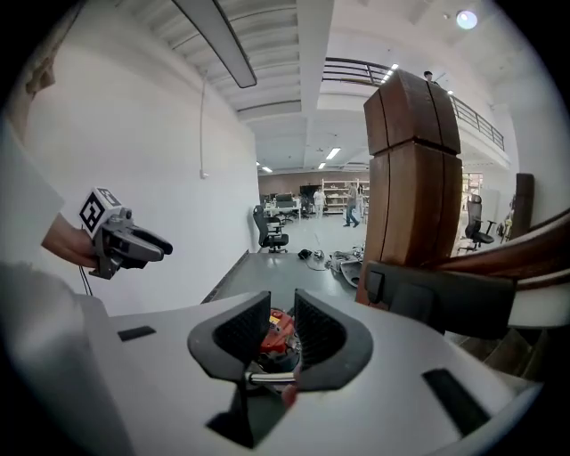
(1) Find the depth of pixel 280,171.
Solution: ~535.9cm
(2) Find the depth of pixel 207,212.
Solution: ~144.3cm
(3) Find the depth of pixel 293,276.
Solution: ~176.4cm
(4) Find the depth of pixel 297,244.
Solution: ~346.8cm
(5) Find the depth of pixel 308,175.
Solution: ~547.4cm
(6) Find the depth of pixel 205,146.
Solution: ~130.5cm
